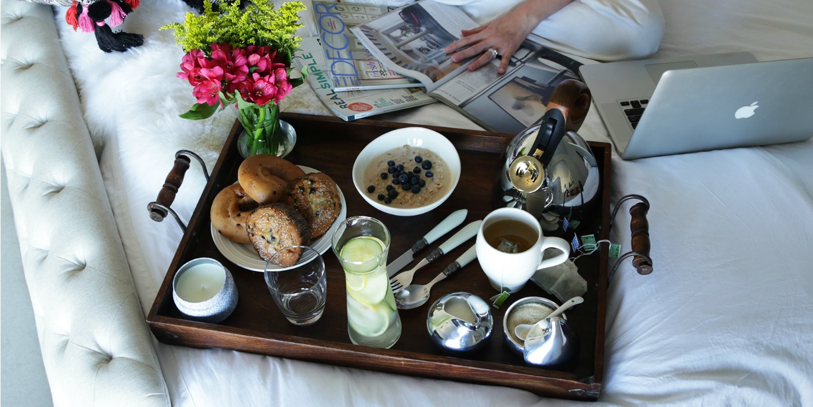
(1) How much is the distance from the silver teapot seen at [551, 160] to the white plate seen at [251, 254]?
a. 82.2 centimetres
b. 21.1 centimetres
c. 41.7 centimetres
d. 162.0 centimetres
Solution: c
(2) Can you tell me whether the drinking glass seen at [367, 282] or the white plate is closer to the camera?
a. the drinking glass
b. the white plate
Solution: a
(3) Guess how far the silver teapot is from the lens.
a. 93.3 centimetres
b. 44.7 centimetres
Solution: a
(4) 60 centimetres: is the white bowl of oatmeal farther than that from the camera?
a. No
b. Yes
Solution: b
(5) In three-dimensional space, how far apart are the white bowl of oatmeal seen at [407, 171] and the drinking glass seen at [367, 282]?
a. 27.5 centimetres
b. 43.0 centimetres
c. 67.2 centimetres
d. 104.9 centimetres
Solution: a
(6) Taking depth into account, what's the distance between the point at [550, 179] and the point at [800, 125]?
a. 19.9 centimetres
b. 13.4 centimetres
c. 29.7 centimetres
d. 44.2 centimetres
Solution: d
(7) Check the photo: how much farther is the point at [647, 10] than the point at [705, 318]?
a. 41.2 centimetres
b. 13.5 centimetres
c. 23.6 centimetres
Solution: a
(8) How far does the camera sit from the point at [550, 179]?
a. 93.8 centimetres
b. 174.9 centimetres
Solution: a
